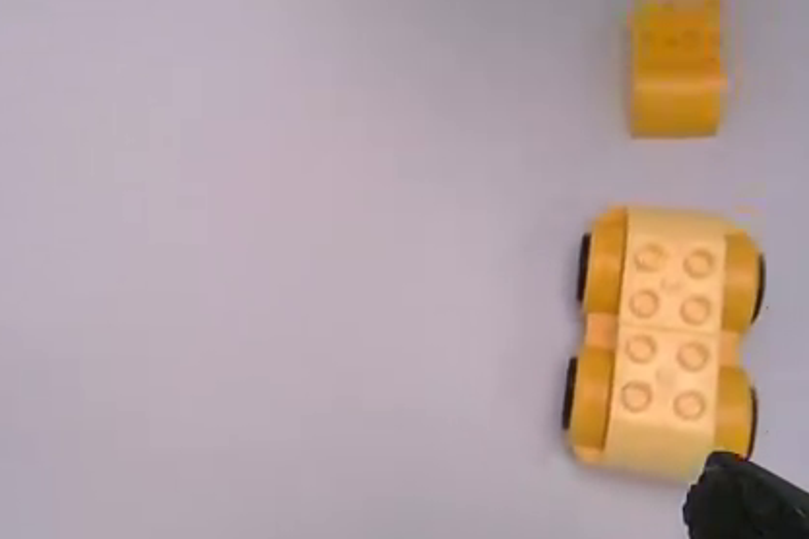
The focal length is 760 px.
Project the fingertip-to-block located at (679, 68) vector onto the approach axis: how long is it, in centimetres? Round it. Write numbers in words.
twenty-two centimetres
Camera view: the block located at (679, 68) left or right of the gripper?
right
